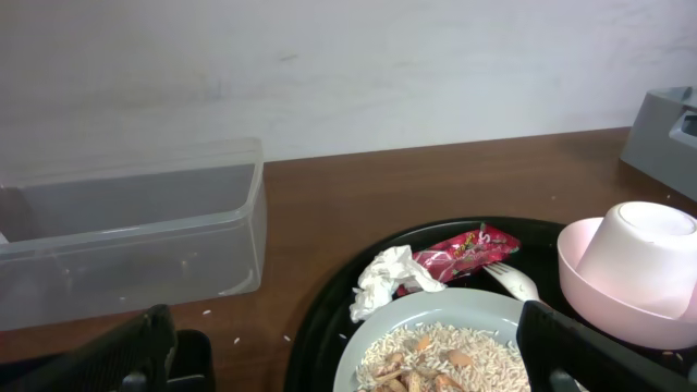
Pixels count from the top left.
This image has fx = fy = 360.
From where the picture was taken, the pink bowl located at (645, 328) is about 24.1 cm away.
The remaining forward travel before the fingers are even with the pale plate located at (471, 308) is 14.7 cm.
The white fork sits 26.3 cm from the gripper's fingertips.
Judging by the wrist camera, the tool tip reaches alignment with the pink bowl by moving down.
In the photo, the pale plate is found to the right of the gripper.
For the fingertips to be even with the small white cup located at (637, 265), the arm must advance 13.2 cm.
